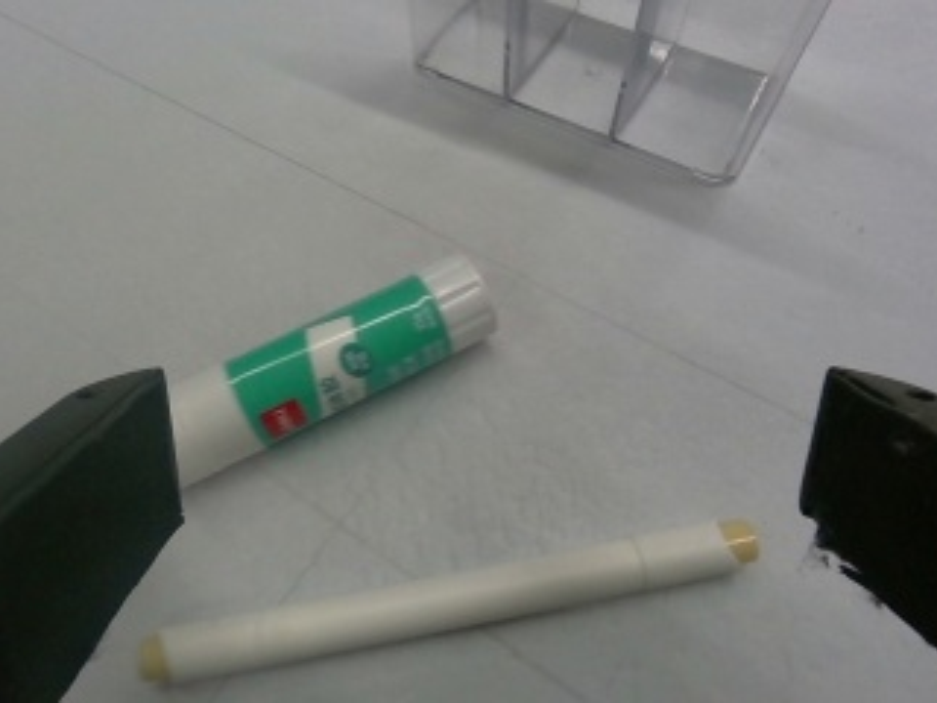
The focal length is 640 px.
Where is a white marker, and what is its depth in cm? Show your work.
Location: (440, 601)
Endpoints: (142, 663), (759, 541)
Apparent span = √((759 − 142)² + (663 − 541)²) = 629 px
True span ≈ 14.8 cm
Depth = focal length × true span ÷ apparent span = 640 × 14.8 ÷ 629 = 15.1 cm
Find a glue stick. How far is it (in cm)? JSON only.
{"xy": [323, 376], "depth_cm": 16.4}
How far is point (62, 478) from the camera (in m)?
0.065
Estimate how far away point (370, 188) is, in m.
0.220
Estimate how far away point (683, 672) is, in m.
0.148
